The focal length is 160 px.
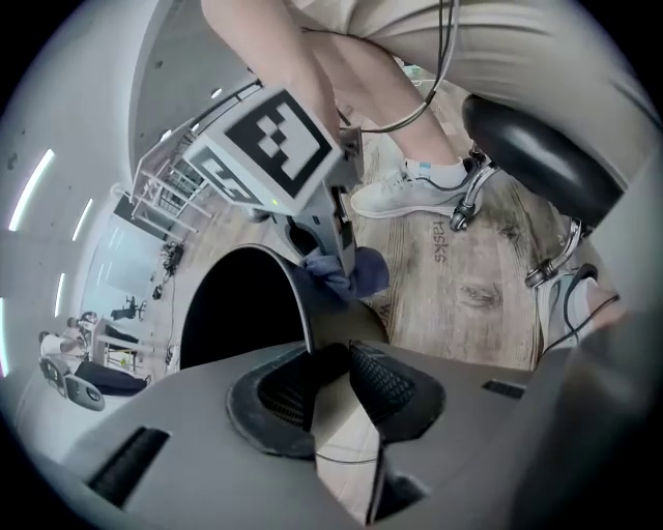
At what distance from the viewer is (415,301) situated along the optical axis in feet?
0.920

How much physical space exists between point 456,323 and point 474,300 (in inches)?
2.22

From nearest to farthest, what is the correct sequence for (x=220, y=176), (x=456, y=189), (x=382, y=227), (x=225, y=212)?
1. (x=220, y=176)
2. (x=456, y=189)
3. (x=382, y=227)
4. (x=225, y=212)

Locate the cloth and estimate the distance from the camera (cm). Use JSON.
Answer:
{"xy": [356, 274], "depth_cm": 18.8}

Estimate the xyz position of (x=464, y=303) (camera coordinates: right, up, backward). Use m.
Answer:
(0.246, -0.072, -0.235)

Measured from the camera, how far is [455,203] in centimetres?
26.2

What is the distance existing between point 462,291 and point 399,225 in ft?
0.667

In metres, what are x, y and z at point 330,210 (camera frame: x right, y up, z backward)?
(-0.001, 0.044, -0.123)

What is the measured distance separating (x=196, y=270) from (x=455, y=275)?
4.542ft

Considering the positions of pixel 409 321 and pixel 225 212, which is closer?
pixel 409 321

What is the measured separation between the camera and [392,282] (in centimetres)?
31.8

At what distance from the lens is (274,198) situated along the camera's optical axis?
0.082 metres

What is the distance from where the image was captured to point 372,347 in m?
0.091

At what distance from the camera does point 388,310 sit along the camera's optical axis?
0.981 ft

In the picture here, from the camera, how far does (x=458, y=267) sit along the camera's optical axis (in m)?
0.262

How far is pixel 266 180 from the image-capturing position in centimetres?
7.5

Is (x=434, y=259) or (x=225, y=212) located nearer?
(x=434, y=259)

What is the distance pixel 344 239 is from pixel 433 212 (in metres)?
0.305
